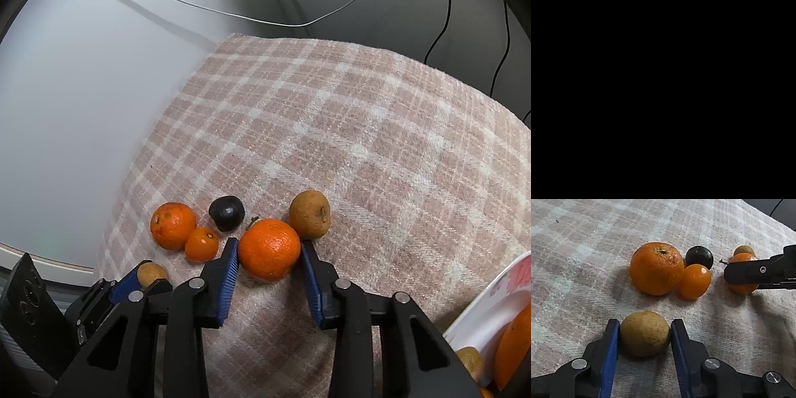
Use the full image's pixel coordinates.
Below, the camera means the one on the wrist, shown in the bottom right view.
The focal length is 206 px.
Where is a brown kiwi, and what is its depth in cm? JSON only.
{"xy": [645, 333], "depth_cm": 10.6}
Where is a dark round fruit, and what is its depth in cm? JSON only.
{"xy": [699, 257], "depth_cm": 17.3}
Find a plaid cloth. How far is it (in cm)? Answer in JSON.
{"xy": [556, 237], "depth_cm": 16.2}
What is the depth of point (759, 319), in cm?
16.3
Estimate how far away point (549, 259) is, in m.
0.145
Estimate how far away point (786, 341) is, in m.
0.154
